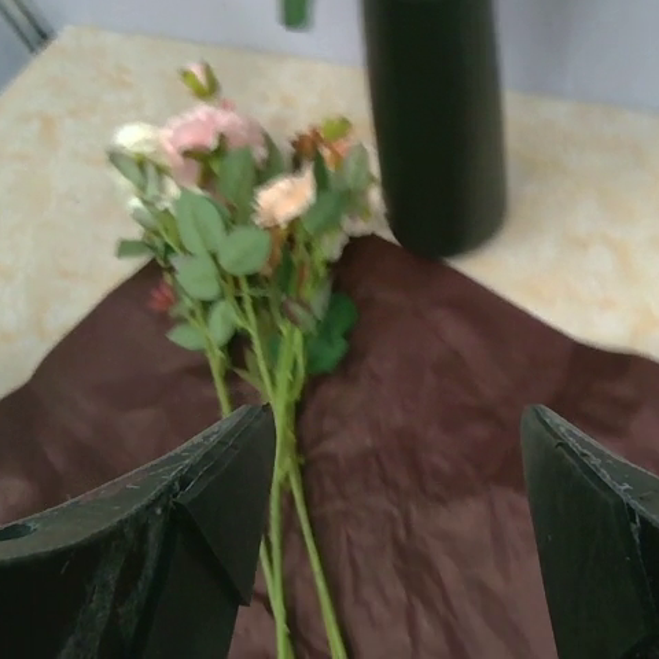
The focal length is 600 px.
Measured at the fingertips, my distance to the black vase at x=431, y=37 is 0.26 meters.
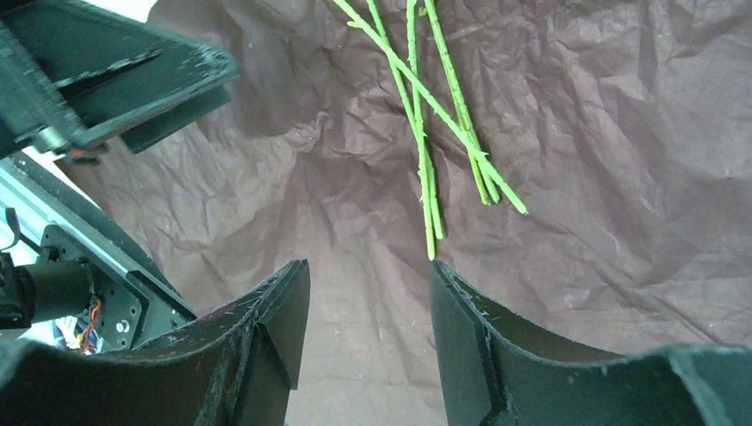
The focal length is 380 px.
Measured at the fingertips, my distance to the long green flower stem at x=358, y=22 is 0.22 meters.
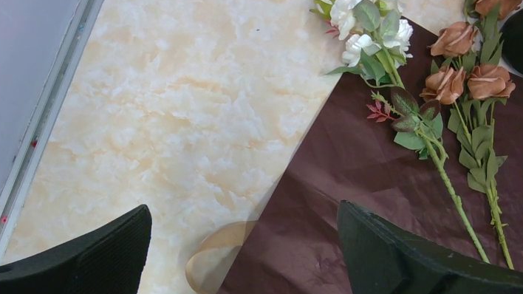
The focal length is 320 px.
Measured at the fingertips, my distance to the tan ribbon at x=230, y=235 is 0.20 meters.
